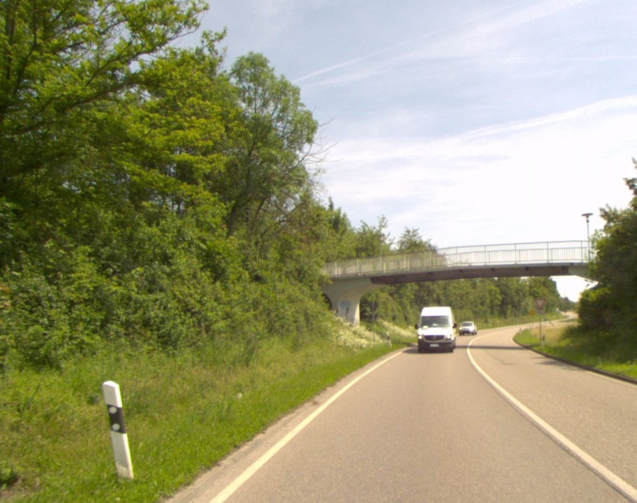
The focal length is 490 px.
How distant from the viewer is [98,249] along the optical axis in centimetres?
1168

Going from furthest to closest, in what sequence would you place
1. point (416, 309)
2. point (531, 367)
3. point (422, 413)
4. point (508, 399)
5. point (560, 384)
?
point (416, 309), point (531, 367), point (560, 384), point (508, 399), point (422, 413)

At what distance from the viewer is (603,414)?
744cm

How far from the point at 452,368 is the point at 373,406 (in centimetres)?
762

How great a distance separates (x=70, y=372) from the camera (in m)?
9.00

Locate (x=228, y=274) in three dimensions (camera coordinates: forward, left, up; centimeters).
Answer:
(1724, 285, -86)

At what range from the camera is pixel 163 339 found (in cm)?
1188

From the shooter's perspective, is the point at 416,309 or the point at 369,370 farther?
the point at 416,309

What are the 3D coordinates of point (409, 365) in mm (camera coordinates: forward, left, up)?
(19168, -3751, -4603)

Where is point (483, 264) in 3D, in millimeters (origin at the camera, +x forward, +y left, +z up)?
(30939, -10924, -815)

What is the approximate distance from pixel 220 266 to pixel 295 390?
6.58 m

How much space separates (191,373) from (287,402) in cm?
267

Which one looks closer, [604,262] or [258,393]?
[258,393]

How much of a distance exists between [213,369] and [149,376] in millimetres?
3273

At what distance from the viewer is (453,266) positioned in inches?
1270

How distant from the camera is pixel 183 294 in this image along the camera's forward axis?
43.7 feet

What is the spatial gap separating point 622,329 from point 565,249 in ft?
20.5

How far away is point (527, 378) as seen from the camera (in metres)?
12.6

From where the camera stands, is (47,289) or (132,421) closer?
(132,421)

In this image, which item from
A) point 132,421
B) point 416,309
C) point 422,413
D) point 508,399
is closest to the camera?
point 132,421

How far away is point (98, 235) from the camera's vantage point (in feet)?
39.2

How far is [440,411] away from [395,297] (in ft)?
149

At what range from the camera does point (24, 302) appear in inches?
352
